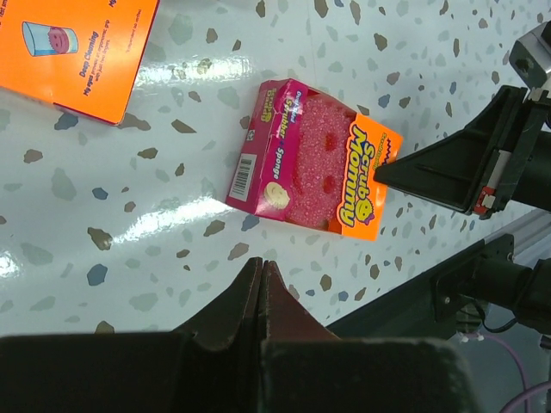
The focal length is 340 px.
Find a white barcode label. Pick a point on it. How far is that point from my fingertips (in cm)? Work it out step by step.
Where the fingertips would meet: pixel (262, 264), depth ≈ 14.8 cm
White barcode label: pixel (245, 167), depth ≈ 25.8 cm
Forward = object depth − fingertip depth = 25.8 − 14.8 = 11.0 cm
Right of the fingertips ≈ -1.9 cm
Down from the fingertips ≈ -5.7 cm
Straight-line distance = √(forward² + right² + down²) = √(11.0² + (-1.9)² + (-5.7)²) = 12.5 cm
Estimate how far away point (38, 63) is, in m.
0.163
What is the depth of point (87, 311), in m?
0.231
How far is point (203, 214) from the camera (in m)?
0.264
